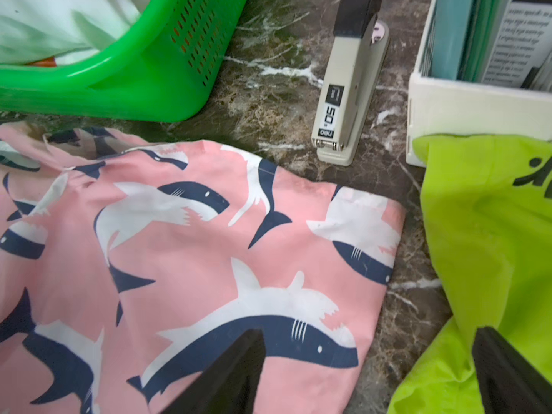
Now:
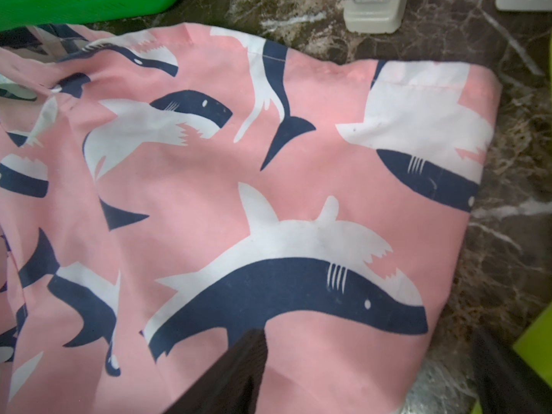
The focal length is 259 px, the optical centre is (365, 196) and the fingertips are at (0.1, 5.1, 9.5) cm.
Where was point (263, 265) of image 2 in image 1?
[244, 321]
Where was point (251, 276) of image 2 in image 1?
[234, 329]
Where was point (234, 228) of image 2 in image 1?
[225, 292]
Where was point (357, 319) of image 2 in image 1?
[311, 360]
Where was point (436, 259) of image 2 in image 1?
[365, 316]
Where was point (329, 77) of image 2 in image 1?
[304, 190]
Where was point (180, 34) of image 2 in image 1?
[197, 146]
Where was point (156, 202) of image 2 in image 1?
[162, 270]
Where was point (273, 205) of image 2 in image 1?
[257, 275]
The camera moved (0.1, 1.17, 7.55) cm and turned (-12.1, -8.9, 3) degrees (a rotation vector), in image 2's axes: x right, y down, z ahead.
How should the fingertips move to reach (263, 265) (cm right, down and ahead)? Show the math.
In image 1: (244, 321)
Lens distortion: small
Corrected for the turn = (244, 321) rotated by (12.1, 8.9, -3) degrees = (301, 259)
Shift in x = 301 - 263 = 38 px
Pixels from centre = 301 - 365 = -64 px
Depth = (focal length × move right - pixels from centre × move ahead) / shift = (259 × 0.1 - (-64) × 7.55) / 38 = (25.9 - (-483.2)) / 38 = 509.1 / 38 = 13.4 cm
Right of the camera ≈ -5.3 cm
Down from the camera ≈ 3.3 cm
Offset = (right, down, depth) - fingertips = (-5.3, 3.3, 13.4) - (0.1, 5.1, 9.5) = (-5.4, -1.8, 3.9) cm
Is that point where the fingertips would close? no
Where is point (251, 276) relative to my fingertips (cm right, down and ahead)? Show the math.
In image 1: (234, 329)
Lens distortion: small
Corrected for the turn = (234, 329) rotated by (12.1, 8.9, -3) degrees = (294, 265)
Shift in x = 294 - 251 = 43 px
Pixels from centre = 294 - 365 = -71 px
Depth = (focal length × move right - pixels from centre × move ahead) / shift = (259 × 0.1 - (-71) × 7.55) / 43 = (25.9 - (-536.05)) / 43 = 561.95 / 43 = 13.1 cm
Right of the camera ≈ -5.8 cm
Down from the camera ≈ 3.8 cm
Offset = (right, down, depth) - fingertips = (-5.8, 3.8, 13.1) - (0.1, 5.1, 9.5) = (-5.9, -1.3, 3.6) cm
Is that point where the fingertips would close? no
